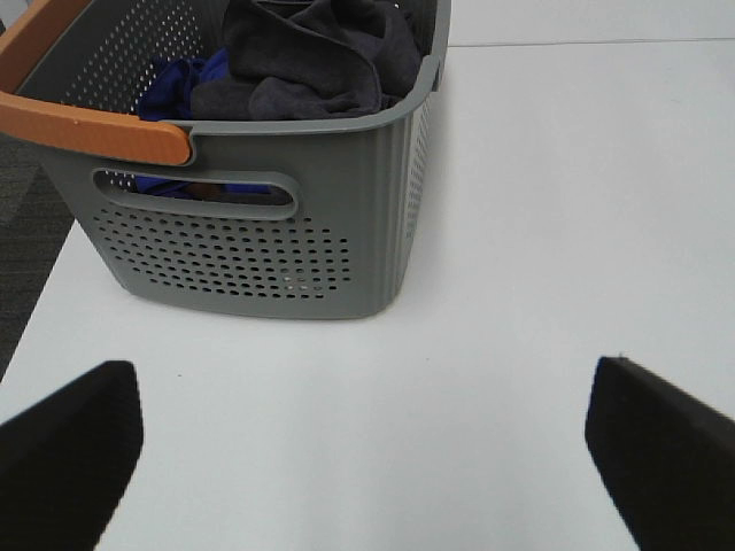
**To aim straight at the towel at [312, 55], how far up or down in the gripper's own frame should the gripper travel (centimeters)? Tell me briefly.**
About 5.7cm up.

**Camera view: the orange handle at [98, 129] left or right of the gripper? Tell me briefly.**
Hmm, left.

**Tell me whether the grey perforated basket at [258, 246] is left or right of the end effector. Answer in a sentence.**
I'm going with left.

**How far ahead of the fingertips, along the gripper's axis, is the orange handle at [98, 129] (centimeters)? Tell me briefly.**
19.7cm along the approach axis.

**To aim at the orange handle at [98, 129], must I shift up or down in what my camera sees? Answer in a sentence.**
Go up to aim at the orange handle at [98, 129].

